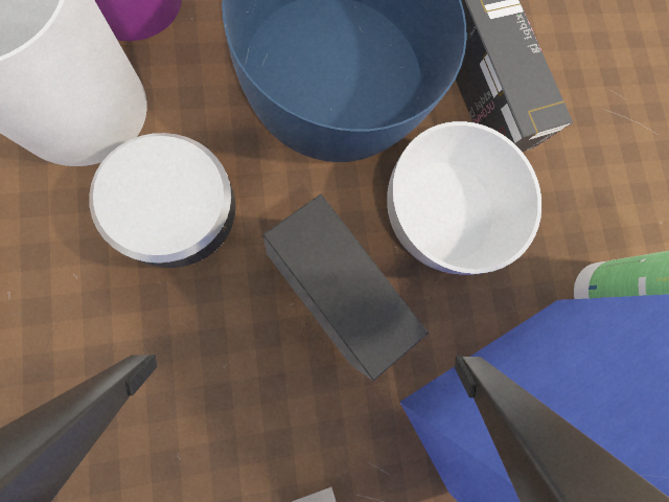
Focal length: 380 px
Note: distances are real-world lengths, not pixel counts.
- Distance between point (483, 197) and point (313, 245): 16.6 cm
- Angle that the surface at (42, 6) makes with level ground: 89°
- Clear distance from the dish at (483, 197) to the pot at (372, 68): 0.6 cm
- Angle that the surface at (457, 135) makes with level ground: 83°
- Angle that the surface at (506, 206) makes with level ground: 66°
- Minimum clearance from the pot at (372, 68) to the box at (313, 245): 4.2 cm
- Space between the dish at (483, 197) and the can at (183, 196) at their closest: 10.5 cm
